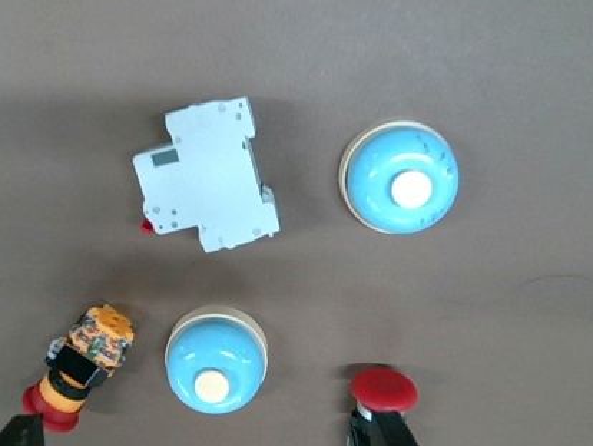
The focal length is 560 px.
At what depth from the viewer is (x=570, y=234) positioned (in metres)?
0.342

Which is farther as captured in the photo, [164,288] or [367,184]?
[164,288]

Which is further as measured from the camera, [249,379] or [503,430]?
[503,430]

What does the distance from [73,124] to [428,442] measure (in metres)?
0.303

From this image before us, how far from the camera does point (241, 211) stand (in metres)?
0.293

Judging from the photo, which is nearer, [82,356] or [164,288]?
[82,356]

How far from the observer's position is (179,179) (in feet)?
0.942

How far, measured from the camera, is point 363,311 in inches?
13.74

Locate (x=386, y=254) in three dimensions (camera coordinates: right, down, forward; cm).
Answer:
(5.3, 1.9, 34.0)

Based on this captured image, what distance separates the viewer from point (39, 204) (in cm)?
32.0

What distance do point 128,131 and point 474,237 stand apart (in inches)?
8.40

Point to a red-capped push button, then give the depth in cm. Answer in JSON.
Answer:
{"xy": [384, 389], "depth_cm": 33.3}

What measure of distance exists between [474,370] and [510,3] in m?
0.218

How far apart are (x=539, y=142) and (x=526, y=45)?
5.5cm

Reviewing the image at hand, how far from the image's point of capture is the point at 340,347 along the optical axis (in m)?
0.354

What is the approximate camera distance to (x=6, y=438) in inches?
4.99

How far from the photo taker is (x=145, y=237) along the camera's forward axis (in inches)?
12.97

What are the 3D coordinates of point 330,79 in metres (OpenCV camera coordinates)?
(0.018, -0.080, 0.312)
